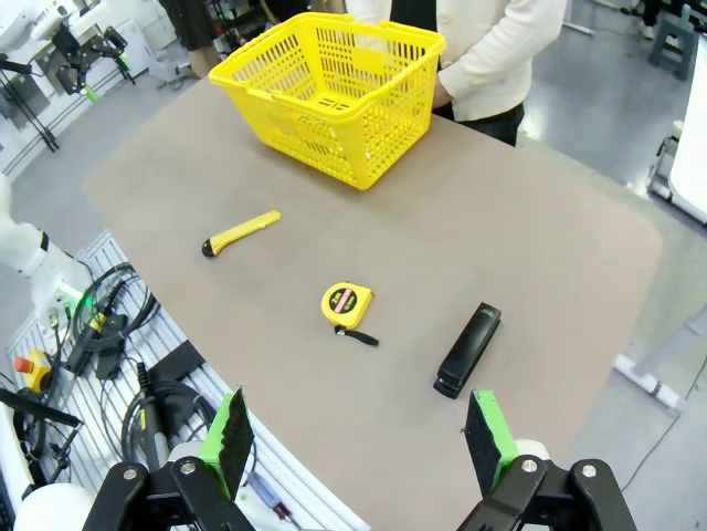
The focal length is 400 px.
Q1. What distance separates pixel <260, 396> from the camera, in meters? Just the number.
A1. 0.506

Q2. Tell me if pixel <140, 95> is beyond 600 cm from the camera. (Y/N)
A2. N

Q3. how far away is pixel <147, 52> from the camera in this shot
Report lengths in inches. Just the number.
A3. 119.3

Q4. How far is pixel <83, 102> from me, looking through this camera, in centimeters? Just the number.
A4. 326.4

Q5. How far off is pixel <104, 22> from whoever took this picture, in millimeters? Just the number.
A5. 2817

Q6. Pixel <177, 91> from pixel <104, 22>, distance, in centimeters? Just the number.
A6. 134.9

